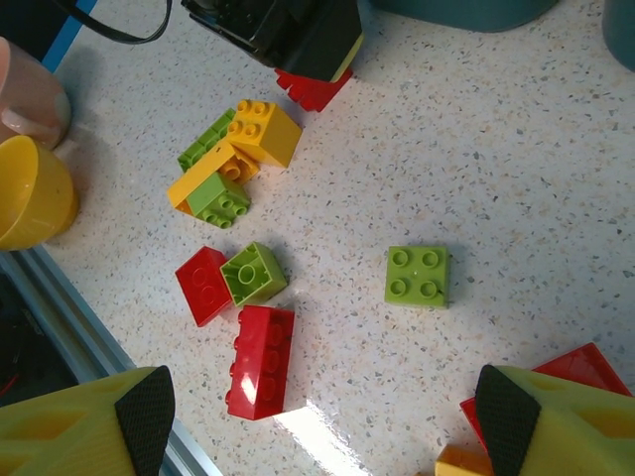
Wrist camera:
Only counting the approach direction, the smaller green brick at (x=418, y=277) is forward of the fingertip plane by 11.0 cm.
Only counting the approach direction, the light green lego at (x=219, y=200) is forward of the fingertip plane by 18.7 cm.
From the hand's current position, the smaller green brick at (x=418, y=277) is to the right.
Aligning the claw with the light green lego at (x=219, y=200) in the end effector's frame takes 7.1 cm left and 2.2 cm down.
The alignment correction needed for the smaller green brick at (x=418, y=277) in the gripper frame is 5.1 cm right and 3.6 cm down.
